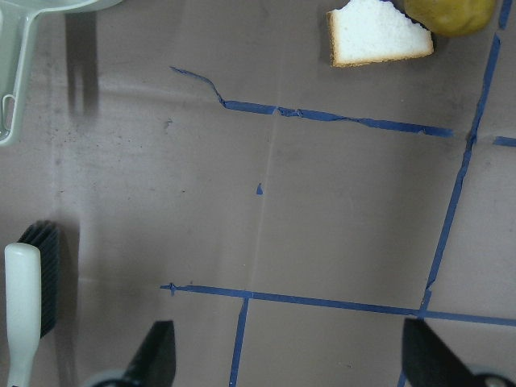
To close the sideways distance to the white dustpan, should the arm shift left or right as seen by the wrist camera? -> Left
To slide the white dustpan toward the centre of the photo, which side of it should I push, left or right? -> Left
